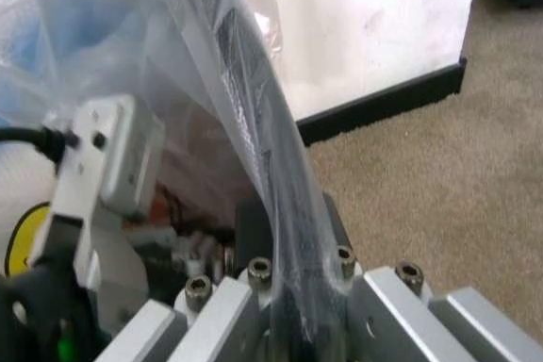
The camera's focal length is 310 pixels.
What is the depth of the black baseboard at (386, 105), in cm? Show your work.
Real size ≈ 4.8 cm
Opposite edges: (381, 91), (391, 116)
Size in pixels = √((391 − 381)² + (116 − 91)²) = 27 px
Distance = focal length × real size / size in pixels = 310 × 4.8 / 27 = 55.1 cm
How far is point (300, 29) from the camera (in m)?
0.482
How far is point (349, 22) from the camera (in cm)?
49.1
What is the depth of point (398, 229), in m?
0.467
